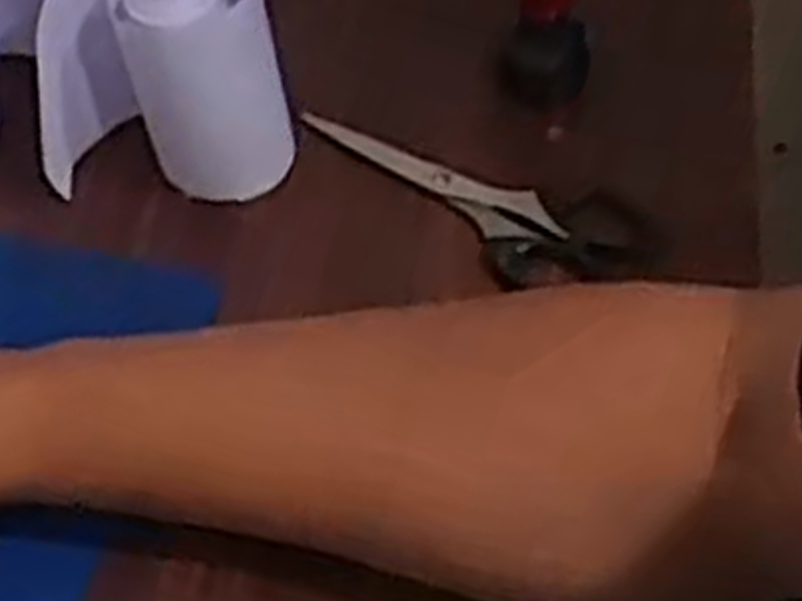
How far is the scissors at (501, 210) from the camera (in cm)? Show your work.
Edge pixels: (300, 121), (649, 220)
Physical size across the line of sight: about 13.8 cm
Apparent size = sqrt((649 - 300)^2 + (220 - 121)^2) = 363 px
Focal length: about 1540 px
Distance from the camera = focal length * physical size / apparent size = 1540 * 13.8 / 363 = 58.5 cm
